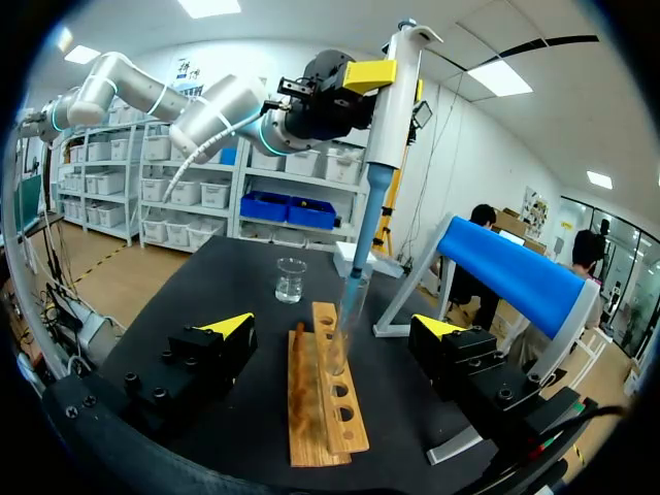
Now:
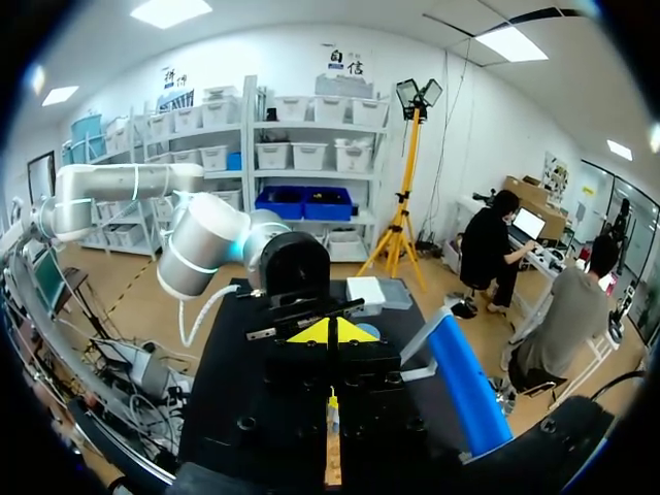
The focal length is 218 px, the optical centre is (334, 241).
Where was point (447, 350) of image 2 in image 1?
[466, 245]
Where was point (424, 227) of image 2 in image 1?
[403, 250]
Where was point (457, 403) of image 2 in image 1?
[498, 287]
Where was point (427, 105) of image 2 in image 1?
[417, 127]
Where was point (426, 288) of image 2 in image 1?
hidden
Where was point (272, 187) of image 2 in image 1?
[259, 192]
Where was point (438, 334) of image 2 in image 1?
[451, 236]
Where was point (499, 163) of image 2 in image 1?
[480, 194]
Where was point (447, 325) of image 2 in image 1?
[461, 225]
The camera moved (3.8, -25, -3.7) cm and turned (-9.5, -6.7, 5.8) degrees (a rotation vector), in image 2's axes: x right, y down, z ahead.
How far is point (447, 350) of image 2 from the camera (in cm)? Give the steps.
Match in image 1: (466, 245)
Lens distortion: too large to triangulate
Depth by eye ≈ 30.2 cm
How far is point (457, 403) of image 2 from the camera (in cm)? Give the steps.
Match in image 1: (498, 287)
Lens distortion: too large to triangulate
Depth by eye ≈ 22.6 cm
